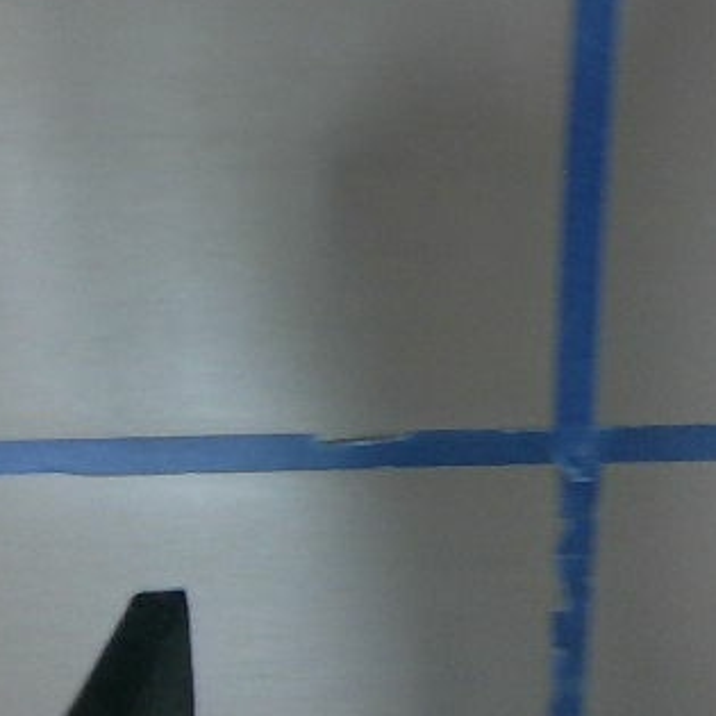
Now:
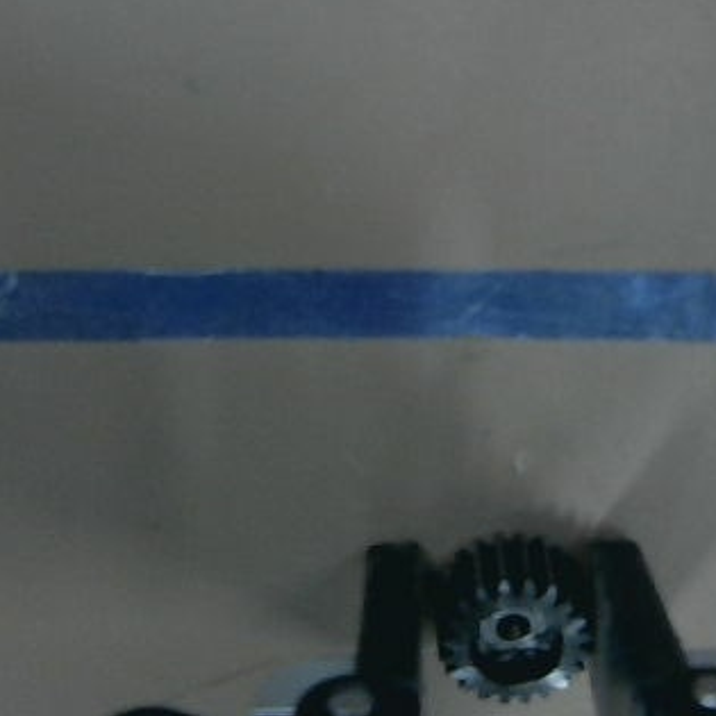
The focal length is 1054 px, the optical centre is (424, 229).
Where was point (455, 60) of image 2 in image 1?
out of view
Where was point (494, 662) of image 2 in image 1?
on the gripper
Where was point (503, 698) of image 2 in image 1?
on the gripper
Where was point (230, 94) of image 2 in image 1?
out of view
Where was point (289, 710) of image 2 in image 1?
on the gripper
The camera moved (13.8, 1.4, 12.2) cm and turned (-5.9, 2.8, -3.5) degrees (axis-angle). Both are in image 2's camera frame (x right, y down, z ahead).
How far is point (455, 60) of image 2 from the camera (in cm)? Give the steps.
Match in image 1: out of view, so can't triangulate
Depth by eye: about 12.5 cm
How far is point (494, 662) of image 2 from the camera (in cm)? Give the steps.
Match in image 1: it moves with the camera, so can't triangulate
Depth by eye: about 12.3 cm
